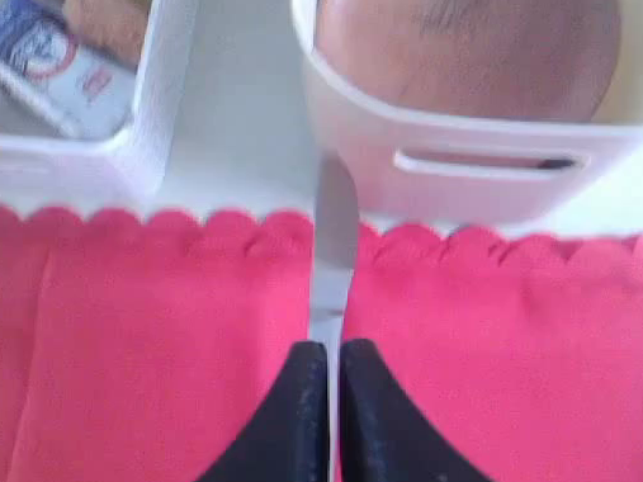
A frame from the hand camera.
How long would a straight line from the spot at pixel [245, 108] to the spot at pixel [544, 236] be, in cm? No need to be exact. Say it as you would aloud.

twenty centimetres

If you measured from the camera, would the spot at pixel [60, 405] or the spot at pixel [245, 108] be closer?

the spot at pixel [60, 405]

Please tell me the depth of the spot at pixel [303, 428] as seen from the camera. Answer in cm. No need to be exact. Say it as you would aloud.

nine centimetres

